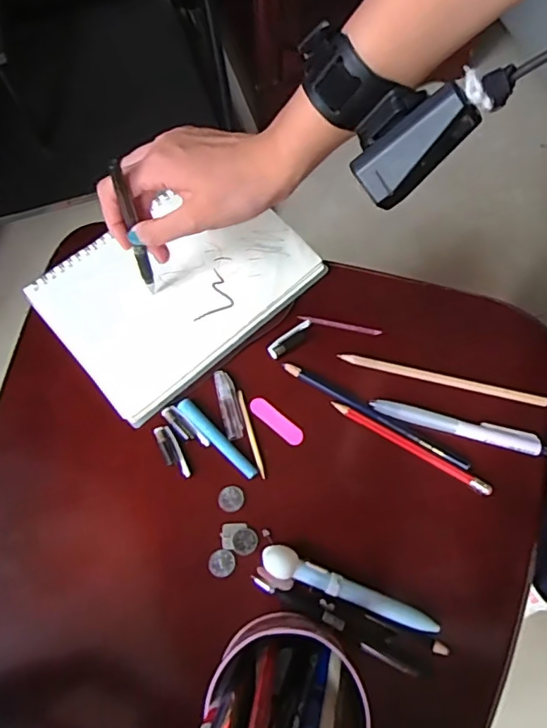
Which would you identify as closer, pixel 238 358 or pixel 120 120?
pixel 238 358

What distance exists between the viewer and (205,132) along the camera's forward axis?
35.9 centimetres

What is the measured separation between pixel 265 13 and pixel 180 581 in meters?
0.852

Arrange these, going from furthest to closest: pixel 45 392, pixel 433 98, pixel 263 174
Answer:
pixel 45 392, pixel 263 174, pixel 433 98

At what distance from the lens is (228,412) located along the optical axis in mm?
433

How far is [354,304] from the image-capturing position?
1.529 ft

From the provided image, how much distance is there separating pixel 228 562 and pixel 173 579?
41 millimetres

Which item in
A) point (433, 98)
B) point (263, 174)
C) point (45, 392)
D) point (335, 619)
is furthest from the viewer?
point (45, 392)

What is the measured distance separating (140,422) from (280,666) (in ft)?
0.655

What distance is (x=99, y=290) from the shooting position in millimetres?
456

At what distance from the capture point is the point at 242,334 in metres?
0.453

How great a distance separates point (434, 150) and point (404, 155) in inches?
0.62

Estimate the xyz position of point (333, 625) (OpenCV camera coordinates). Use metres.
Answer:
(0.041, 0.178, 0.379)

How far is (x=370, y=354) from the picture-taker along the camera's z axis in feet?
1.473

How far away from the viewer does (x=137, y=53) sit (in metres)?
1.087

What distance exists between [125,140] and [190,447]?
0.874m

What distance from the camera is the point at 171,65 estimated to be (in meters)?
1.124

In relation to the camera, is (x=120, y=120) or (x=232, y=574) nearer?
(x=232, y=574)

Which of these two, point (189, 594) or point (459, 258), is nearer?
point (189, 594)

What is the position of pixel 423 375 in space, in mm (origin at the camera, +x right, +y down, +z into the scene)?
(120, 9, 442)

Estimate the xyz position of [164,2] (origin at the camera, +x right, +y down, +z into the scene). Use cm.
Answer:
(-22.4, -74.4, 114.3)

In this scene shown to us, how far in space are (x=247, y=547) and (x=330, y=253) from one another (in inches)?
27.66

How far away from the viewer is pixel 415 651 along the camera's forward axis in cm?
37.6
